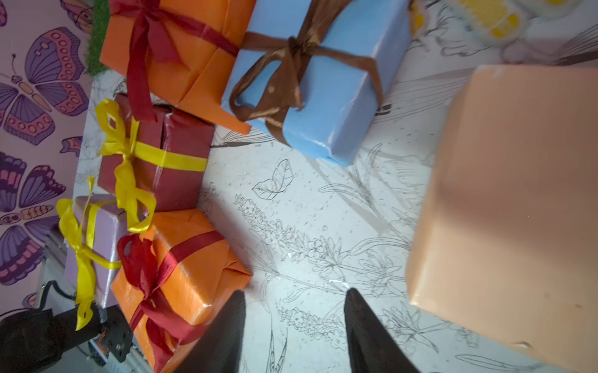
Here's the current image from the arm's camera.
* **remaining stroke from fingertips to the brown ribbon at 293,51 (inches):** 5.5
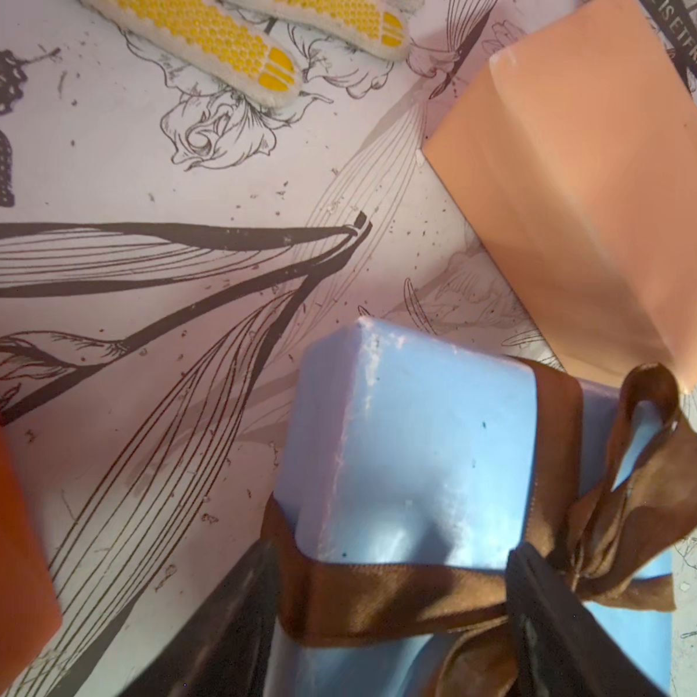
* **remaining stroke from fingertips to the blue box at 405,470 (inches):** 0.7
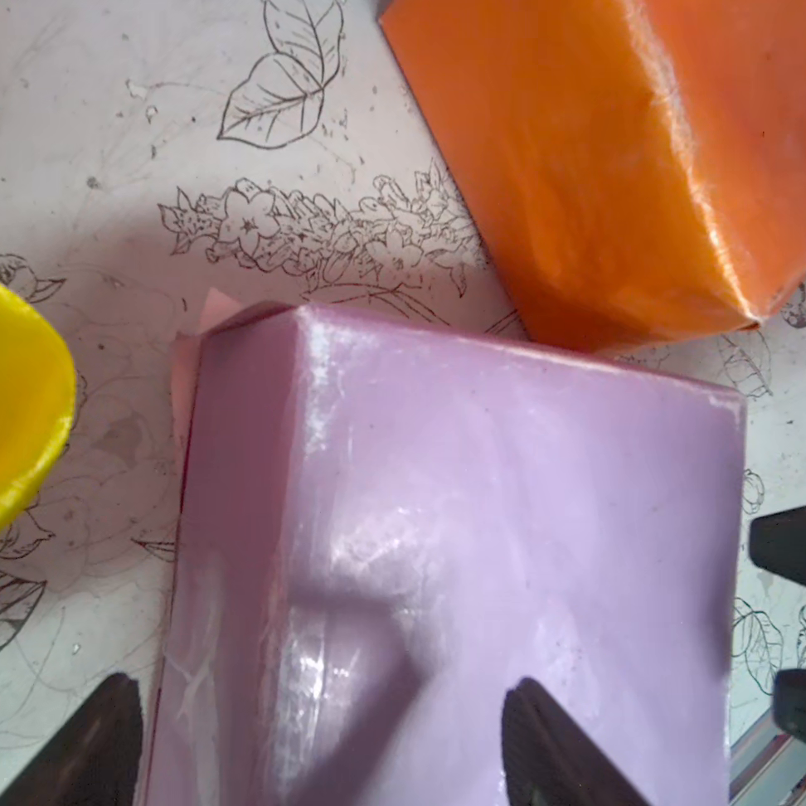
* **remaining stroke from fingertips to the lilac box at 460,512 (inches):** 1.0
